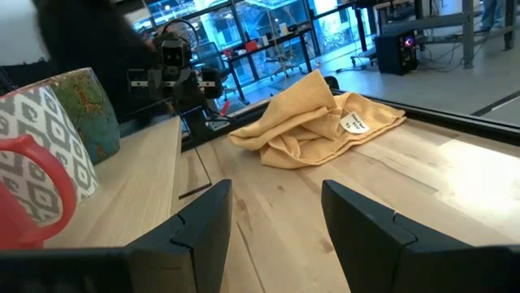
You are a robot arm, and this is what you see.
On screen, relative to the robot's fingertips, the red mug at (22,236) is lower.
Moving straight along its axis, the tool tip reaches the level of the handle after 3.2 cm.
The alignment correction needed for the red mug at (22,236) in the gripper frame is 14.0 cm to the left and 4.1 cm down.
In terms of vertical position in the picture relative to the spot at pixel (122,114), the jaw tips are further down.
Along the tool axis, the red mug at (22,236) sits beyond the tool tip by 2.1 cm.
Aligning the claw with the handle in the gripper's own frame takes 13.4 cm to the left and 0.8 cm up.
